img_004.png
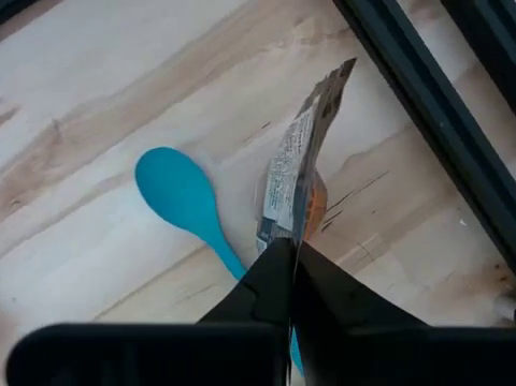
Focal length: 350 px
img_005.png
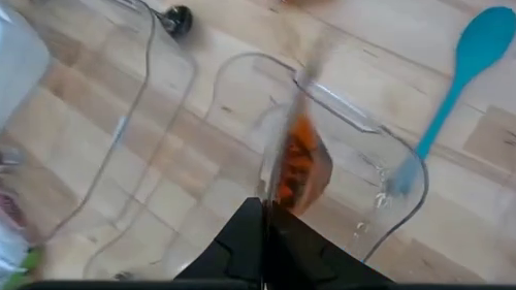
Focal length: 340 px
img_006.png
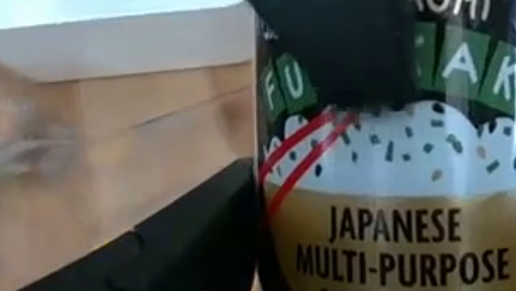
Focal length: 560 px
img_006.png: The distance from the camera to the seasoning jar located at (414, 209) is 75 millimetres.
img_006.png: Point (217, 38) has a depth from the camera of 357 millimetres.
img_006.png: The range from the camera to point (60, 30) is 339 millimetres.
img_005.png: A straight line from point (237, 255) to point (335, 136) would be 284 millimetres long.
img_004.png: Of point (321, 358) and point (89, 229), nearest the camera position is point (321, 358).
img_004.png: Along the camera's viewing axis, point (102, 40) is 207 millimetres out.
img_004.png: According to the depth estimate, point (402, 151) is 211 millimetres from the camera.
